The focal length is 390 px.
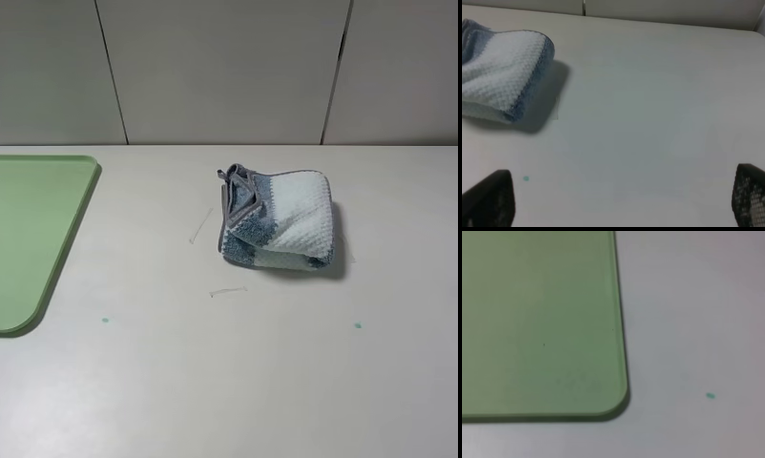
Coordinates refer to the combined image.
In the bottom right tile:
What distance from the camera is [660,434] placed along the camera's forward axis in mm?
377

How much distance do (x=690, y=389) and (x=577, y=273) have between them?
195 millimetres

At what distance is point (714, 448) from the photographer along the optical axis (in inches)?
14.75

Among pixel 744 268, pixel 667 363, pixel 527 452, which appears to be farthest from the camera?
pixel 744 268

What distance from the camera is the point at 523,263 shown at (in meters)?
0.486

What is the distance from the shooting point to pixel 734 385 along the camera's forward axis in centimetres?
41.6

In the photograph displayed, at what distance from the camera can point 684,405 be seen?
397mm

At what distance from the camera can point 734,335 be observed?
0.455 metres

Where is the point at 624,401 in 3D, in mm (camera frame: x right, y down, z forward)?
(11, 57, 393)

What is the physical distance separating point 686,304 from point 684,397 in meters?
0.124

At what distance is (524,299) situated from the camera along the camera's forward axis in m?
0.454

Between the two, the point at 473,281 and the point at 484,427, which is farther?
the point at 473,281

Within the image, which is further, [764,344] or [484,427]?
[764,344]

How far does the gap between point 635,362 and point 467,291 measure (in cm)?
21.1

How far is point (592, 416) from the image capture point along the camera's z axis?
38.0cm

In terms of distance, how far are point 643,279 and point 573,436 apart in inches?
8.70

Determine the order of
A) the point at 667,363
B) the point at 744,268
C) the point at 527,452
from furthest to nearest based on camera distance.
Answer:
the point at 744,268
the point at 667,363
the point at 527,452

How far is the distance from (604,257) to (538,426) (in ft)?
0.785

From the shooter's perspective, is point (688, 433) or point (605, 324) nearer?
point (688, 433)

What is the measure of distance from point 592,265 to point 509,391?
0.198 metres

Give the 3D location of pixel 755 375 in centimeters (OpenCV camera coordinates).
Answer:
(14.9, 3.3, 42.6)

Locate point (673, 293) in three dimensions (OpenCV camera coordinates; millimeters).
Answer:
(72, -61, 482)

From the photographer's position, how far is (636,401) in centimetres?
39.5
